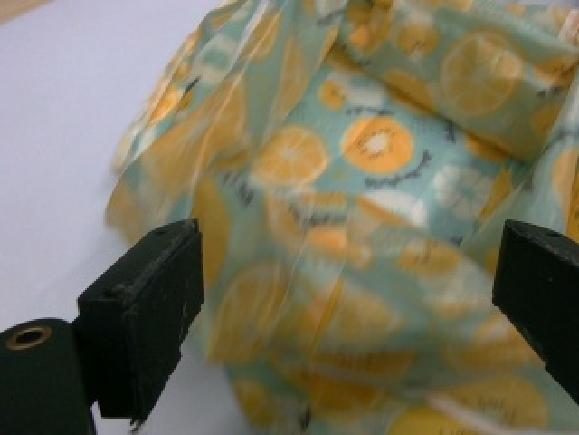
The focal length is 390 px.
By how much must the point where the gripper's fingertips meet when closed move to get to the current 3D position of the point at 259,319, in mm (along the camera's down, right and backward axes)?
(25, -26, -12)

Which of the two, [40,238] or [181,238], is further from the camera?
[40,238]

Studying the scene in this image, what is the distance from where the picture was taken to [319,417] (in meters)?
0.15

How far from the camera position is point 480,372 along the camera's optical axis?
0.423 feet

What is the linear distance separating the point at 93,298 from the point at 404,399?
0.13 meters

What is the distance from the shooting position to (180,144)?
0.488 ft

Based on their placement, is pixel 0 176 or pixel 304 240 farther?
pixel 0 176

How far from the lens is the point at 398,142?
25.0cm

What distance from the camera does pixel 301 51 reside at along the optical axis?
0.21 metres

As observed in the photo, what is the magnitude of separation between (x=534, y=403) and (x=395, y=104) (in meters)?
0.20

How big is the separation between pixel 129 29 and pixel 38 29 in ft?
0.23

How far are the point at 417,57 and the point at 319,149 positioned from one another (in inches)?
3.33

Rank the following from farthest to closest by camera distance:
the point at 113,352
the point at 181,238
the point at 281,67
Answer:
1. the point at 281,67
2. the point at 181,238
3. the point at 113,352

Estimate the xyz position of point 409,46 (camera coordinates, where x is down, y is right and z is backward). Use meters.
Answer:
(-0.108, 0.076, -0.243)

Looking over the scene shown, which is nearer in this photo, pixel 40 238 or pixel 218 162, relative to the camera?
pixel 218 162

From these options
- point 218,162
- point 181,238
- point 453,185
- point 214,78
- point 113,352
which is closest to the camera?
point 113,352

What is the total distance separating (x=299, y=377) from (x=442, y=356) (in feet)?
0.22

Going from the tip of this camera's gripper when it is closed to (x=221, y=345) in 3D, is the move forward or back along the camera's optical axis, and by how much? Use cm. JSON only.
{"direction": "forward", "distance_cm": 1.9}

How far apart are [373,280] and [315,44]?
15.7 cm

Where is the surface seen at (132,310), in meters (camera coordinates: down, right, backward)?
(0.015, -0.026, -0.066)

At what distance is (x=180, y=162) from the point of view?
0.15 m

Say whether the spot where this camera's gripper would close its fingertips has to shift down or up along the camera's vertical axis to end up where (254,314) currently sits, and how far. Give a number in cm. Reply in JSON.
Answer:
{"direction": "down", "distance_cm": 2.3}

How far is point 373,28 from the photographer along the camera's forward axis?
0.854ft

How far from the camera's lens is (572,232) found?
0.14 m

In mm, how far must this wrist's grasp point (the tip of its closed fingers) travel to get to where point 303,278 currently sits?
19

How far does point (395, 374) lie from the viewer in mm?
137

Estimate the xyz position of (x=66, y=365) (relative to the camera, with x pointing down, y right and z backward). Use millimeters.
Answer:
(21, -32, -58)
